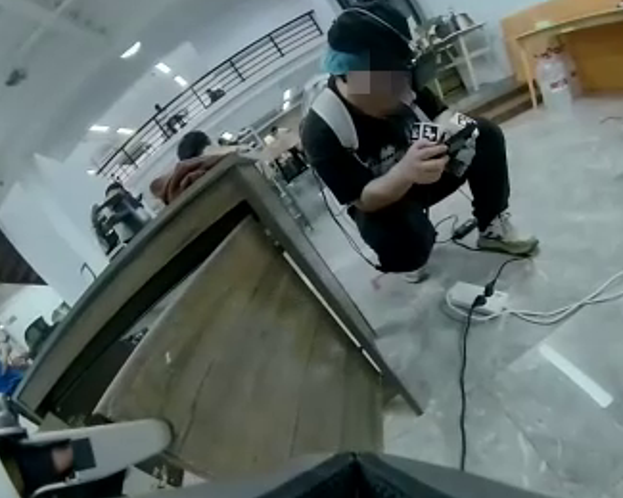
What's the z-distance of the person near (x=393, y=152) from the camera? Give it in cm. Number only.

88.9

hey which is further back, the power strip or the point at (x=526, y=121)

point at (x=526, y=121)

